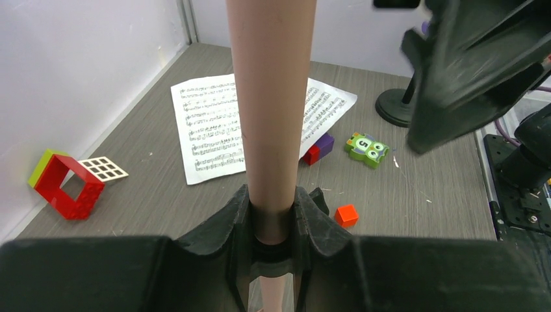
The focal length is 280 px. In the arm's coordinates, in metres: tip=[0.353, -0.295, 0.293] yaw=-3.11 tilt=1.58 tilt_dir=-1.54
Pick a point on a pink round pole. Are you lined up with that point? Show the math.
Pink round pole: pixel (271, 97)
Spot straight below the gripper: below the picture
Offset right in the picture: about 0.003 m
Offset up in the picture: about -0.023 m (measured parallel to the ground, though from here the point appears above the landing spot)
Picture right, in the arm's axes = (cos(yaw), sin(yaw)) = (cos(-3.11), sin(-3.11)) = (-1.000, -0.032)
Picture up, in the arm's axes = (-sin(yaw), cos(yaw)) = (0.032, -1.000)
Move = offset right * picture right + offset up * picture up = 0.003 * (-1.000, -0.032) + (-0.023) * (0.032, -1.000) = (-0.004, 0.023) m
Target = tip + move = (0.353, -0.295) + (-0.004, 0.023) = (0.349, -0.272) m
Distance to move = sqrt((-0.004)^2 + 0.023^2) = 0.023 m
Lined up (within 0.02 m)? 0.023 >= 0.02, so no
